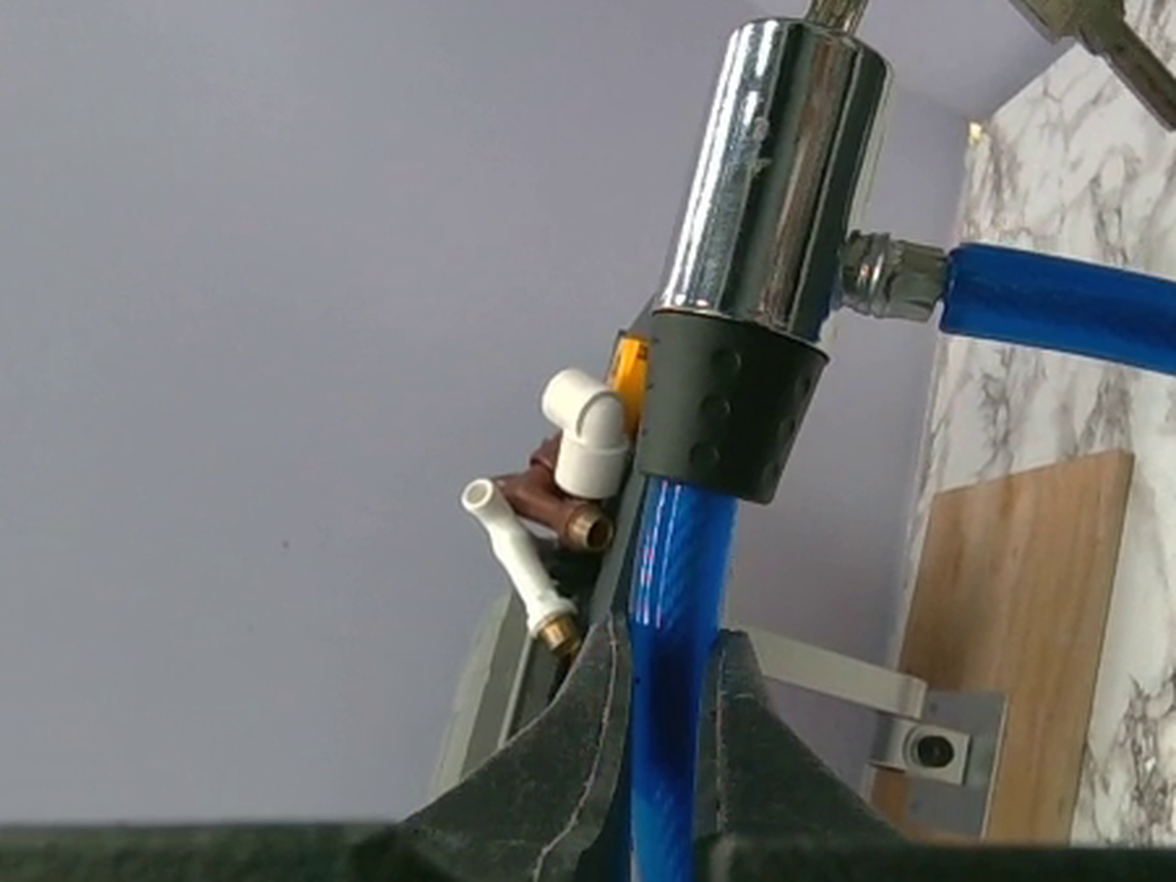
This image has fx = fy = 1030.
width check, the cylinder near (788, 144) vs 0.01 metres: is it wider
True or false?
true
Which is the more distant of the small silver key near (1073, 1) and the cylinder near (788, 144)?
the small silver key
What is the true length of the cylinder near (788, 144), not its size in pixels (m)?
0.038 metres
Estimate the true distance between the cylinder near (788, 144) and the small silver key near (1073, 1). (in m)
0.064 metres
